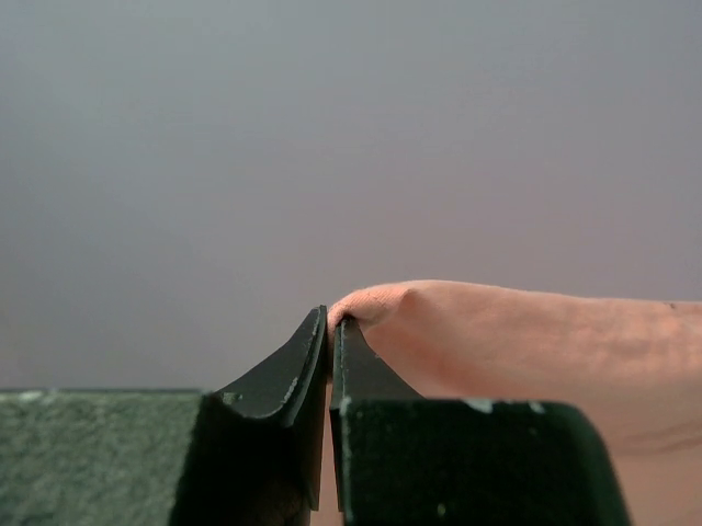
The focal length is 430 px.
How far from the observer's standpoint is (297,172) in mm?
473

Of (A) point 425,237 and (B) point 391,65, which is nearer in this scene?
(B) point 391,65

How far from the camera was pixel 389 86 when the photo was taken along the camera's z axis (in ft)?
1.484

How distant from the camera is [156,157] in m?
0.450

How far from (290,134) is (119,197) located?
19.7 cm

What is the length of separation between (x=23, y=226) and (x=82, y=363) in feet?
0.585

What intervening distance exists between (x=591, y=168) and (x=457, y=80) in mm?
189

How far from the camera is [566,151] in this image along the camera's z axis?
487mm

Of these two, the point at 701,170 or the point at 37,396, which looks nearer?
the point at 37,396

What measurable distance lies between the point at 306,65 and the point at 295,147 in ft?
0.272

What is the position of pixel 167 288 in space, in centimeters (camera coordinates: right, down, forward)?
(-21.4, 2.7, 50.3)

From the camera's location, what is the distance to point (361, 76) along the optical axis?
17.52 inches

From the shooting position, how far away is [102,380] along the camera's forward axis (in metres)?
0.538

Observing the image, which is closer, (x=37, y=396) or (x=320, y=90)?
(x=37, y=396)

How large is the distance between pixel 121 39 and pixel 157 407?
48.8 centimetres

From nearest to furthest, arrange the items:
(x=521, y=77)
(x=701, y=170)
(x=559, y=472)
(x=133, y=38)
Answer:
(x=559, y=472), (x=133, y=38), (x=521, y=77), (x=701, y=170)

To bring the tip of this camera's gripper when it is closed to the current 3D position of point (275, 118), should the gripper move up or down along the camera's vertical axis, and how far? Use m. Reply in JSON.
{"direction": "up", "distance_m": 0.172}

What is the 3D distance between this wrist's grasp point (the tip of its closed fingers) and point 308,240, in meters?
0.360

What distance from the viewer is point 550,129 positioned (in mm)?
478

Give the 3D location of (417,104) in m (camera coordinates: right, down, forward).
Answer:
(0.073, -0.174, 0.462)

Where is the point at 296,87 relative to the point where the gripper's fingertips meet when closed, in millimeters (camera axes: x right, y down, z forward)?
(-48, -202, 292)

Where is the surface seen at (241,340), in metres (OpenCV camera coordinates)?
(-0.135, 0.094, 0.540)

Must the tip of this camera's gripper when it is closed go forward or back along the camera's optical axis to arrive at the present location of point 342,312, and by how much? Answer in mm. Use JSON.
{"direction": "back", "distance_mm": 19}

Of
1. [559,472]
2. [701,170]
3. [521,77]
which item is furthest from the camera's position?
[701,170]

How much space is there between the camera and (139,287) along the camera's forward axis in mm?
498

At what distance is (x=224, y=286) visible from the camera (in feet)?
1.676

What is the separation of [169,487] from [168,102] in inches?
18.68
